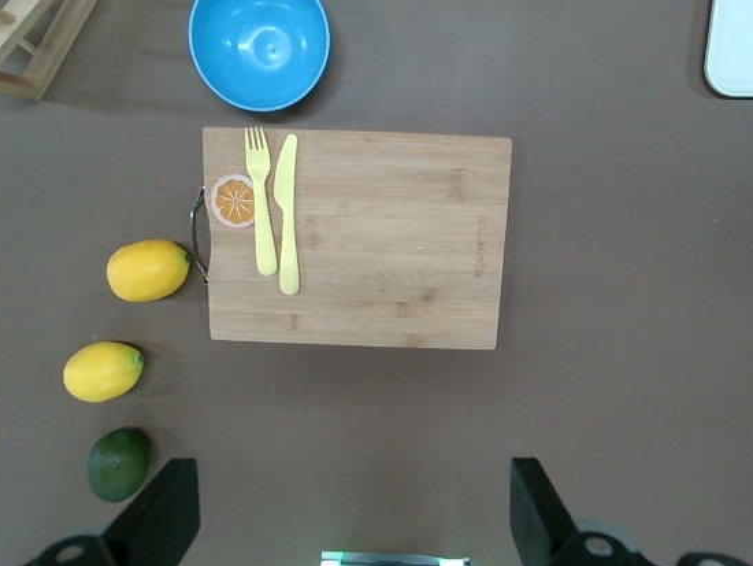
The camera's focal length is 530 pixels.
For a straight-on approach to the yellow knife @ (285, 173), shift the end effector 10.1 centimeters to the left and 12.8 centimeters up.
For a straight-on approach to the bamboo cutting board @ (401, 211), shift the end effector 2.3 centimeters to the right and 8.7 centimeters up.
Along the gripper's pointing direction, the bamboo cutting board lies ahead of the fingertips by 42.4 centimeters.
Ignoring sideways offset, the yellow knife @ (285, 173) is ahead of the fingertips along the tool axis by 41.6 centimeters.
